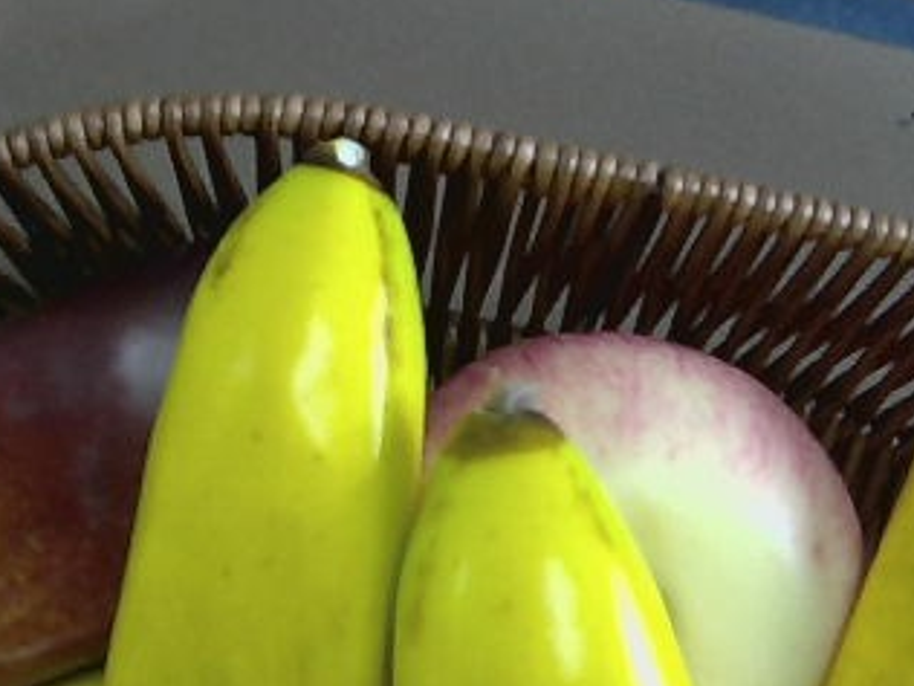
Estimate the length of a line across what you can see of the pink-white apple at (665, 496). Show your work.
True size ≈ 6.4 cm
Endpoints: (530, 339), (820, 678)
Size in the image = √((820 − 530)² + (678 − 339)²) = 446 px
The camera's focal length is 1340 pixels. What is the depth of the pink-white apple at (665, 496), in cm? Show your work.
Distance from the camera = focal length × true size / size in the image = 1340 × 6.4 / 446 = 19.2 cm
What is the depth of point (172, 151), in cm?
21.9
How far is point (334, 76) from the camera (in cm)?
25.8
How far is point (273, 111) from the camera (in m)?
0.21
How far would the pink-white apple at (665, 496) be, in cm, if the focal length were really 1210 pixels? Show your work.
Distance from the camera = focal length × true size / size in the image = 1210 × 6.4 / 446 = 17.4 cm
